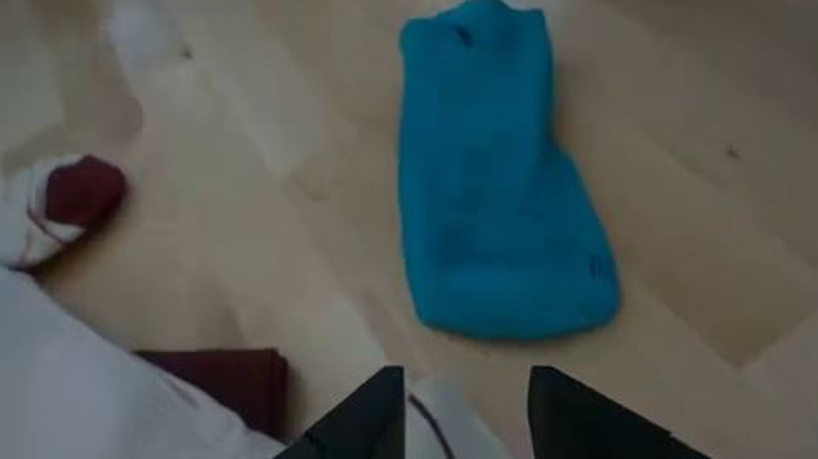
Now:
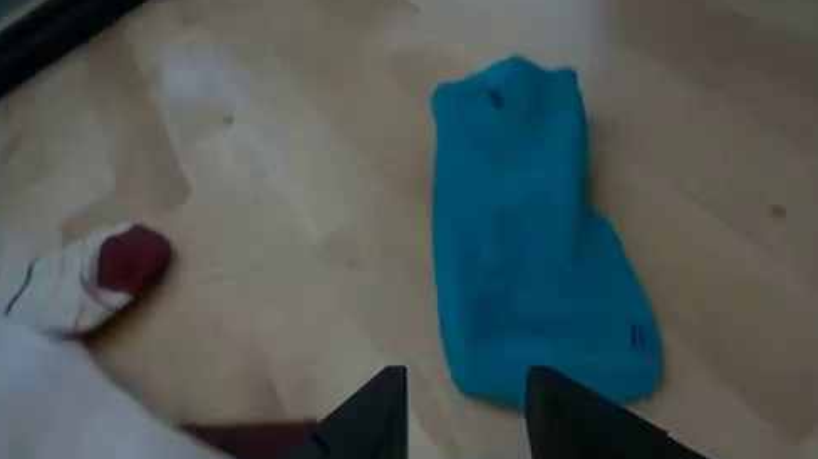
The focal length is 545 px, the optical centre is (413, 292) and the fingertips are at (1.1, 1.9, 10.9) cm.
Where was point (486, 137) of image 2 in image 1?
[454, 72]
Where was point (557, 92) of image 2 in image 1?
[526, 32]
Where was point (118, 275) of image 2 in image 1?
[68, 207]
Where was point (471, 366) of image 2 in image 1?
[435, 298]
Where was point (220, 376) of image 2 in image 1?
[178, 307]
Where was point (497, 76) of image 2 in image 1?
[467, 13]
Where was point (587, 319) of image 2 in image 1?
[548, 250]
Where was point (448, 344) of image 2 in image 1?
[412, 277]
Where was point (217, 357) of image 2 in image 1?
[174, 289]
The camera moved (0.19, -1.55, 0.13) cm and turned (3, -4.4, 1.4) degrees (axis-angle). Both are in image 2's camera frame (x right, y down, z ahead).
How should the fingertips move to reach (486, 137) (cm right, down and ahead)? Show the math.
In image 1: (454, 72)
Lens distortion: small
Corrected for the turn = (454, 72) rotated by (-3, 4.4, -1.4) degrees = (490, 101)
Disparity in y = 101 - 137 = -36 px
Pixels from centre = 101 - 292 = -191 px
Depth = (focal length · move down - pixels from centre · move ahead) / disparity = (545 · (-1.55) - (-191) · 0.13) / (-36) = (-844.75 - (-24.83)) / (-36) = -819.92 / (-36) = 22.8 cm
Right of the camera = (x - centre x) · depth / focal length = (486 - 413) · 22.8 / 545 = 3.1 cm
Down from the camera = (y - centre y) · depth / focal length = (137 - 292) · 22.8 / 545 = -6.5 cm
Offset = (right, down, depth) - fingertips = (3.1, -6.5, 22.8) - (1.1, 1.9, 10.9) = (2.0, -8.4, 11.9) cm
Between the fingers? no
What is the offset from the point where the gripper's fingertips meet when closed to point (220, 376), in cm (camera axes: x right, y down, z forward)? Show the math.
In image 1: (178, 307)
Lens distortion: small
Corrected for the turn = (178, 307) rotated by (-3, 4.4, -1.4) degrees = (226, 340)
Disparity in y = 340 - 376 = -36 px
Pixels from centre = 340 - 292 = 48 px
Depth = (focal length · move down - pixels from centre · move ahead) / disparity = (545 · (-1.55) - 48 · 0.13) / (-36) = (-844.75 - 6.24) / (-36) = -850.99 / (-36) = 23.6 cm
Right of the camera = (x - centre x) · depth / focal length = (220 - 413) · 23.6 / 545 = -8.4 cm
Down from the camera = (y - centre y) · depth / focal length = (376 - 292) · 23.6 / 545 = 3.6 cm
Offset = (right, down, depth) - fingertips = (-8.4, 3.6, 23.6) - (1.1, 1.9, 10.9) = (-9.5, 1.7, 12.7) cm
Between the fingers? no
